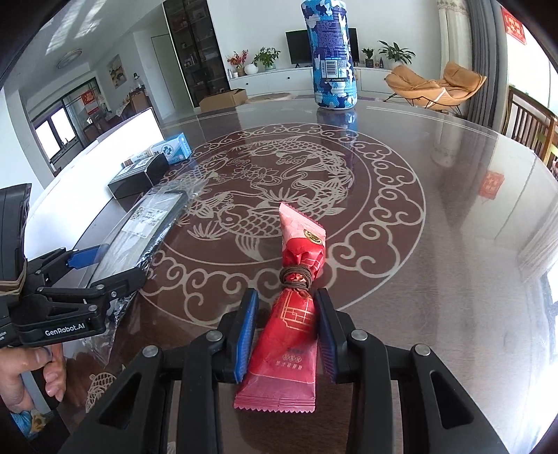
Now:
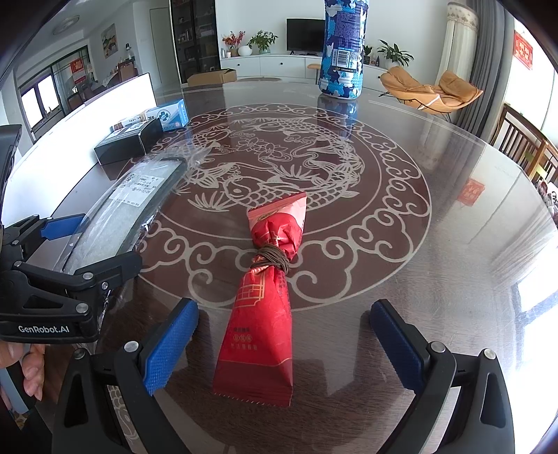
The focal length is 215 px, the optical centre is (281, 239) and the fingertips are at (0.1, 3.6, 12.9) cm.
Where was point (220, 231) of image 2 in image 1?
[212, 258]
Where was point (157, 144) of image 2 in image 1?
[164, 177]
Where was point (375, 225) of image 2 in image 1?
[359, 240]
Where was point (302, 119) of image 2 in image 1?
[296, 138]
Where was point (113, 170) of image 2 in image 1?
[128, 203]
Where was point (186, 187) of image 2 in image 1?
[186, 219]
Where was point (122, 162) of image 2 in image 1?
[135, 196]
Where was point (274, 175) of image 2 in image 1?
[263, 200]
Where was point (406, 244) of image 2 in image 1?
[392, 257]
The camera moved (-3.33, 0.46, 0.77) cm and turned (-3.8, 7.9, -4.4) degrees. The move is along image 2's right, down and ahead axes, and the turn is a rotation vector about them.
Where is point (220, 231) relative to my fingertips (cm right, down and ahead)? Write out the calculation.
In image 1: (212, 258)
Lens distortion: small
Corrected for the turn = (212, 258) rotated by (3.8, -7.9, 4.4) degrees = (177, 238)
Disparity in x = 177 - 220 = -43 px
Pixels from centre = 177 - 281 = -104 px
Depth = (focal length · move right - pixels from centre · move ahead) / disparity = (215 · (-3.33) - (-104) · 0.77) / (-43) = (-715.95 - (-80.08)) / (-43) = -635.87 / (-43) = 14.8 cm
Right of the camera = (x - centre x) · depth / focal length = (220 - 281) · 14.8 / 215 = -4.2 cm
Down from the camera = (y - centre y) · depth / focal length = (231 - 239) · 14.8 / 215 = -0.6 cm
Offset = (right, down, depth) - fingertips = (-4.2, -0.6, 14.8) - (0.1, 3.6, 12.9) = (-4.3, -4.2, 1.9) cm
Would the fingertips close on that exact spot? no
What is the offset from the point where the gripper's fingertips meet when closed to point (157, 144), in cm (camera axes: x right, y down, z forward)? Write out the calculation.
In image 1: (164, 177)
Lens distortion: too large to triangulate
Estimated depth ≈ 23.4 cm
Right of the camera ≈ -16.7 cm
Down from the camera ≈ -12.8 cm
Offset = (right, down, depth) - fingertips = (-16.7, -12.8, 23.4) - (0.1, 3.6, 12.9) = (-16.8, -16.4, 10.5) cm
Would the fingertips close on that exact spot? no
